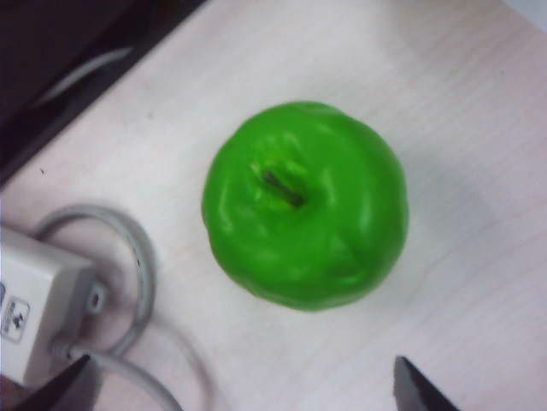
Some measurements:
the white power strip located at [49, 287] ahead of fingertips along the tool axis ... 71 millimeters.
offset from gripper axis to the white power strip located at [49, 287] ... Left 96 millimeters, down 39 millimeters.
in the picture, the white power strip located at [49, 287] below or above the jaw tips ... Above.
